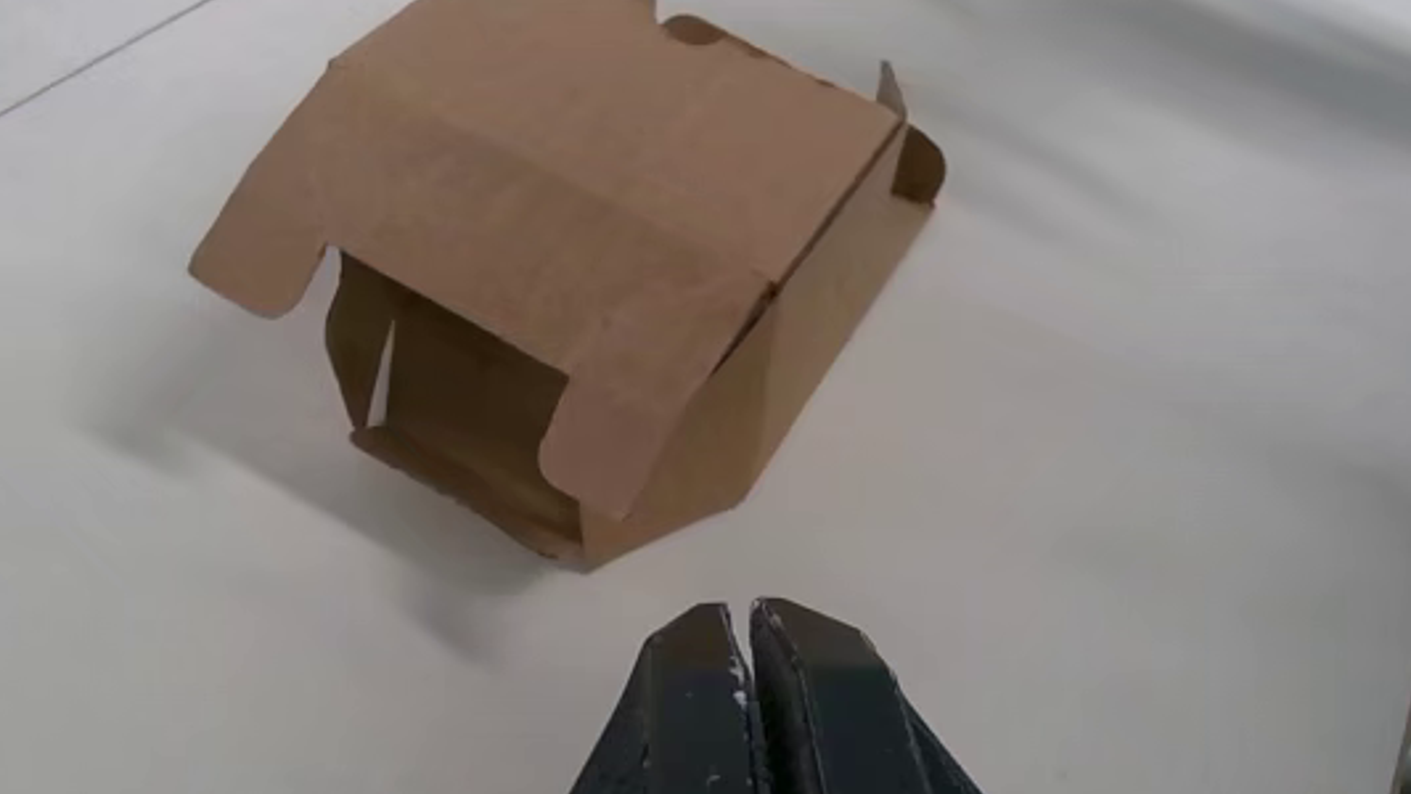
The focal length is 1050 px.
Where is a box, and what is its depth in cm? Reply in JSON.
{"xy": [618, 228], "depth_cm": 21.0}
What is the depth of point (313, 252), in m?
0.211
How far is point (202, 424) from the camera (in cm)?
25.3
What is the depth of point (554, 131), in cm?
22.3
